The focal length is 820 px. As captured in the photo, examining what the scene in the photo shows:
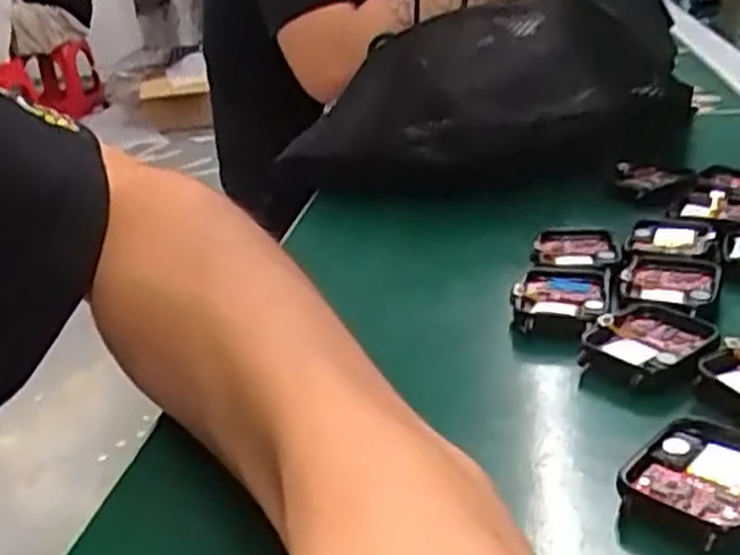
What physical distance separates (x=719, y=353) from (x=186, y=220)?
0.646 feet

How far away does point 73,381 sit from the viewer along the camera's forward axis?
1.724 metres

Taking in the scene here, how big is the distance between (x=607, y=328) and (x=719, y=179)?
17.6cm

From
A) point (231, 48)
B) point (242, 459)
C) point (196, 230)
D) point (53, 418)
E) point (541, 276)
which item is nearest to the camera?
point (242, 459)

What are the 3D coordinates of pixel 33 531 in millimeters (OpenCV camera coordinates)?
(-582, 440, 1416)

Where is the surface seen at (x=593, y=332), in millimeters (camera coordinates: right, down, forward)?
(83, 20, 304)

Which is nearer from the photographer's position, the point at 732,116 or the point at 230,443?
the point at 230,443

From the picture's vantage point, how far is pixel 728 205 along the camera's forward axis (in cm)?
41.1

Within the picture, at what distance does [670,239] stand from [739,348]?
111 mm

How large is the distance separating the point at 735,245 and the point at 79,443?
148.7 centimetres

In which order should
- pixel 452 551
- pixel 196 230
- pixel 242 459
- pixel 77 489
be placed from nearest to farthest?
pixel 452 551, pixel 242 459, pixel 196 230, pixel 77 489

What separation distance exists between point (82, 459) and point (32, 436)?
0.441 feet

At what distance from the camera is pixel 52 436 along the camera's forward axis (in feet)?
5.352

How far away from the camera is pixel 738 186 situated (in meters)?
0.429

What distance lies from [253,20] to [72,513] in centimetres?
99.3

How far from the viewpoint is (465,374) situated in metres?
0.335

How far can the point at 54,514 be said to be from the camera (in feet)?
4.782

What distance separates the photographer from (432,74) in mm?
498

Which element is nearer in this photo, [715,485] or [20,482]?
[715,485]

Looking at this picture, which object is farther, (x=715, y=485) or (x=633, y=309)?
(x=633, y=309)

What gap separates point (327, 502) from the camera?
0.169 meters

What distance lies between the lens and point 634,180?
0.464 meters

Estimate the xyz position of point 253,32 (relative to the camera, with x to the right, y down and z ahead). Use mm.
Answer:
(-129, -271, 903)
